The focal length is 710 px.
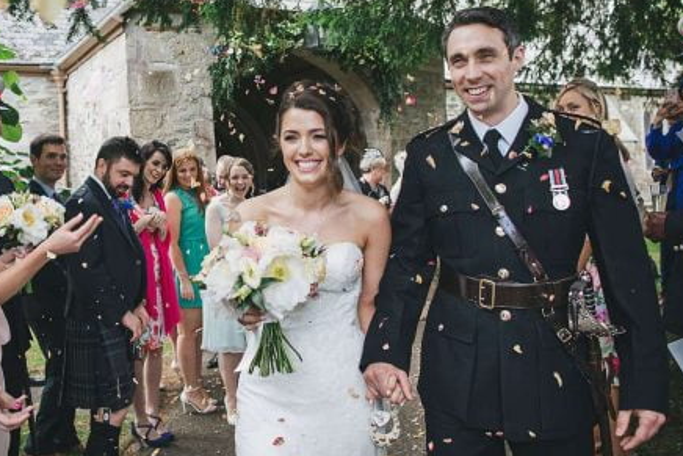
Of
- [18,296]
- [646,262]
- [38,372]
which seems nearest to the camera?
[646,262]

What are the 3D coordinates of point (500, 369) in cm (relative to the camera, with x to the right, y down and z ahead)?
(57, 50, 258)

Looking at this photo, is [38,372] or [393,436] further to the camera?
[38,372]

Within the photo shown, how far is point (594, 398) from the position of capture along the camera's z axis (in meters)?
2.62

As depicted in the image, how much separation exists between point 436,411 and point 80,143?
553 inches

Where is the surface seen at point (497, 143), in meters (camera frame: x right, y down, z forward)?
(0.59, -0.32, 2.69)

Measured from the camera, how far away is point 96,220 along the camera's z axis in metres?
3.13

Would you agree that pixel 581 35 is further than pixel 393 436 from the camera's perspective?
Yes

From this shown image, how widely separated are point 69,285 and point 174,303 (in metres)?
1.78

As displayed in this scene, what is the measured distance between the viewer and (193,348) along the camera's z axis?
20.6 feet

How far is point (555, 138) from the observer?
2613 mm

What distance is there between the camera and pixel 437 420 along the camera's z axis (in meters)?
2.75

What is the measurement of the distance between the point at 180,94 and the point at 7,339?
9.76 metres

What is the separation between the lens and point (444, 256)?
2761mm

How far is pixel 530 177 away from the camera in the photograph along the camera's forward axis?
8.51 ft

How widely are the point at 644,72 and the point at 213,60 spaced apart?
7719 millimetres

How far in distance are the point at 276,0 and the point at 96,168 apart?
1849 millimetres

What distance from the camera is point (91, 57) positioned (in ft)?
47.1

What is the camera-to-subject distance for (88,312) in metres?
4.32

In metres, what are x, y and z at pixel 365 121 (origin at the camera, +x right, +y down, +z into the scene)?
(0.52, -2.28, 15.10)

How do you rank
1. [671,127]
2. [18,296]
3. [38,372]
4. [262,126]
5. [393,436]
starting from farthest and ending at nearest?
[262,126]
[38,372]
[671,127]
[18,296]
[393,436]

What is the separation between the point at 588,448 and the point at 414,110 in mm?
12938
